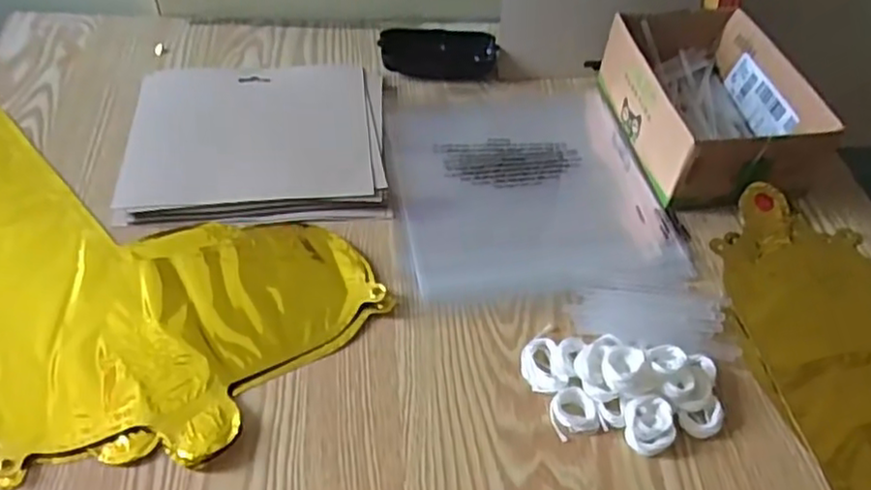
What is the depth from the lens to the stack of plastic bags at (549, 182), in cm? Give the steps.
Edge pixels: (392, 195), (653, 195)
True span across the view ≈ 21.5 cm
Apparent span = 653 − 392 = 261 px
Focal length ≈ 690 px
Distance = focal length × true span / apparent span = 690 × 21.5 / 261 = 56.8 cm
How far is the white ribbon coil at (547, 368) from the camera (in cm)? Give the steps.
Edge pixels: (544, 337), (544, 393)
True span across the view ≈ 3.6 cm
Apparent span = 393 − 337 = 56 px
Distance = focal length × true span / apparent span = 690 × 3.6 / 56 = 44.4 cm
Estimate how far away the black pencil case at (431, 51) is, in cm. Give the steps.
Edge pixels: (377, 45), (499, 48)
True span across the view ≈ 11.7 cm
Apparent span = √((499 − 377)² + (48 − 45)²) = 122 px
Distance = focal length × true span / apparent span = 690 × 11.7 / 122 = 66.2 cm
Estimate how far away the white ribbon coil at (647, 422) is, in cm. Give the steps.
Edge pixels: (650, 395), (650, 456)
True span across the view ≈ 3.6 cm
Apparent span = 456 − 395 = 61 px
Distance = focal length × true span / apparent span = 690 × 3.6 / 61 = 40.7 cm
